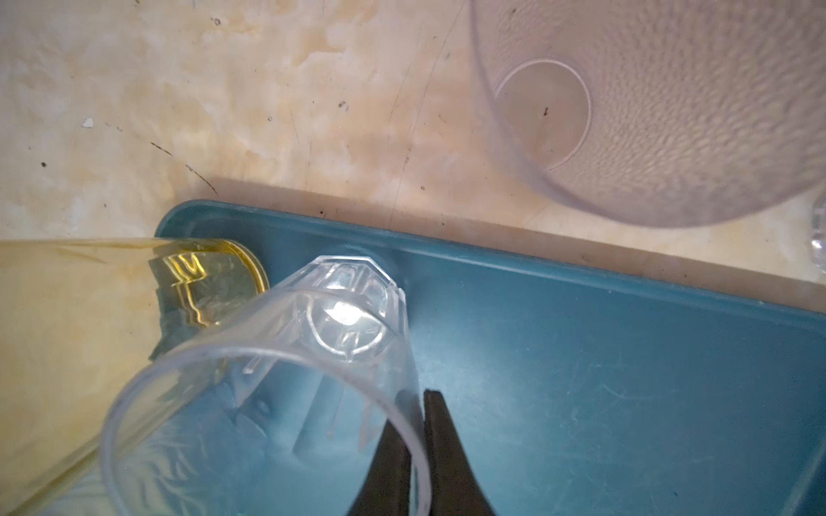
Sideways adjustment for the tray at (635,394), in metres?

Right 0.118 meters.

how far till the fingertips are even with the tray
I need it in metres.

Roughly 0.046 meters.

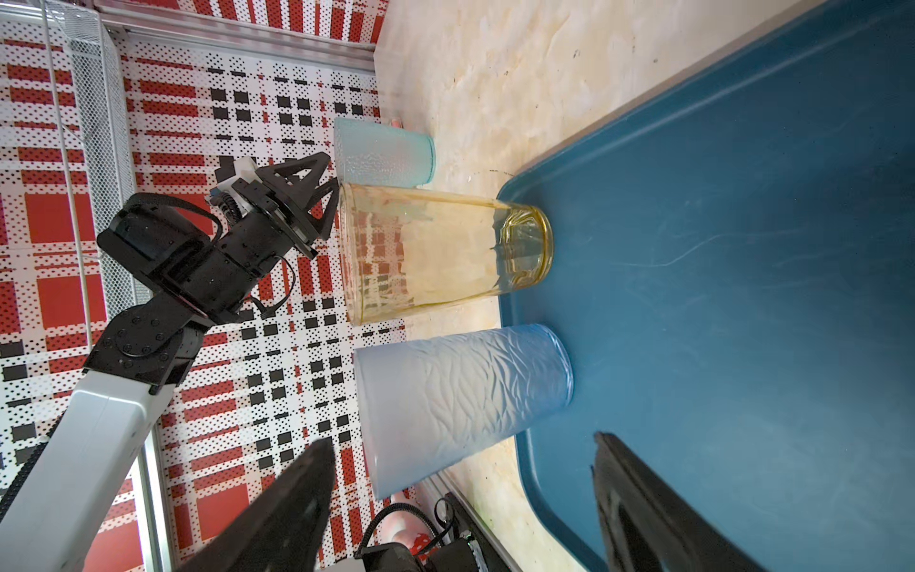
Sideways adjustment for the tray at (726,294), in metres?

Right 0.117 meters.

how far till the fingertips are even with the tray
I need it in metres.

Roughly 0.063 meters.

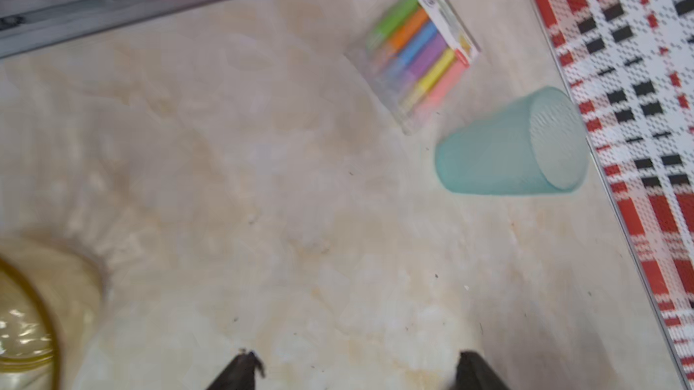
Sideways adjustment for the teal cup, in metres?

Right 0.123 meters.

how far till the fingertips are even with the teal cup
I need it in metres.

Roughly 0.170 meters.

